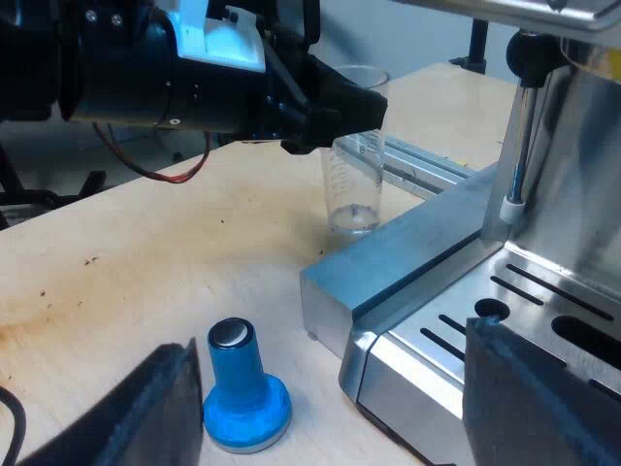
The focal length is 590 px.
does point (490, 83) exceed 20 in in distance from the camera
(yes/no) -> Yes
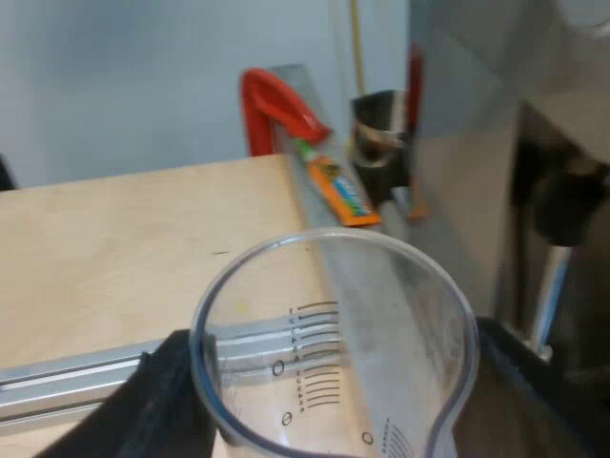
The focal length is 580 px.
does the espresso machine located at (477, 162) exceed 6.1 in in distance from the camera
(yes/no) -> Yes
